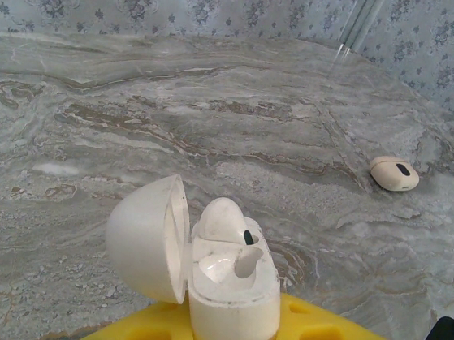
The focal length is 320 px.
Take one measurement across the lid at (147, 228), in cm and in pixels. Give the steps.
Real span ≈ 2.3 cm
Endpoints: (147, 185), (147, 295)
Span in pixels = 295 - 185 = 110 px
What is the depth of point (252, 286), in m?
0.064
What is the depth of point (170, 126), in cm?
33.4
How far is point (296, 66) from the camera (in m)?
0.546
